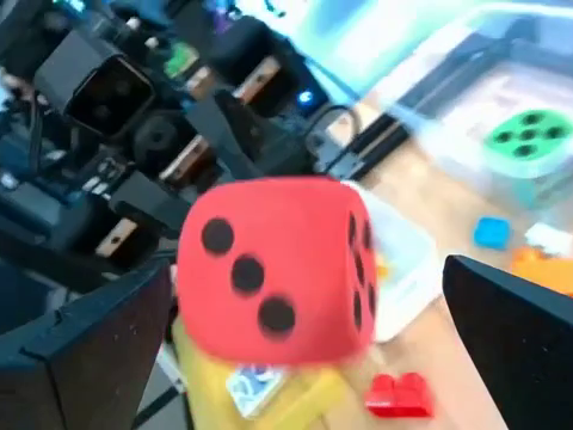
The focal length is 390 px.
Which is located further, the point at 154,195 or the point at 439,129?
the point at 439,129

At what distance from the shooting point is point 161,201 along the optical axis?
0.221m

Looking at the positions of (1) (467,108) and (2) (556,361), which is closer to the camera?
(2) (556,361)

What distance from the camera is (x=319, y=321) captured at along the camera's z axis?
0.144 m

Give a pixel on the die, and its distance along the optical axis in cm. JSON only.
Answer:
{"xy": [273, 269], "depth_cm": 15.4}

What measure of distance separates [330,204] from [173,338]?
587 mm

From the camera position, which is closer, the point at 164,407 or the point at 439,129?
the point at 439,129

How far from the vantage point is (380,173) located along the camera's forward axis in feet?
2.120

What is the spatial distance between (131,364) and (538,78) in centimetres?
66.7

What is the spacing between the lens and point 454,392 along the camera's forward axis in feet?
1.323

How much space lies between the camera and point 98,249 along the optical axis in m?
0.244

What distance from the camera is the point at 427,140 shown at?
51.4cm

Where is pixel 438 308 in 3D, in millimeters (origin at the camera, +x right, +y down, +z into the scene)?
(180, 110, 461)

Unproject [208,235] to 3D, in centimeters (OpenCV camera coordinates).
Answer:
(-3.2, 0.8, 15.8)

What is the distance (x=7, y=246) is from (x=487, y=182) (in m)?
0.626

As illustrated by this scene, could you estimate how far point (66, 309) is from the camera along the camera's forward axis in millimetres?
74

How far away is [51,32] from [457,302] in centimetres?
26.1

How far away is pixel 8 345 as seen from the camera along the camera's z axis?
2.39 inches
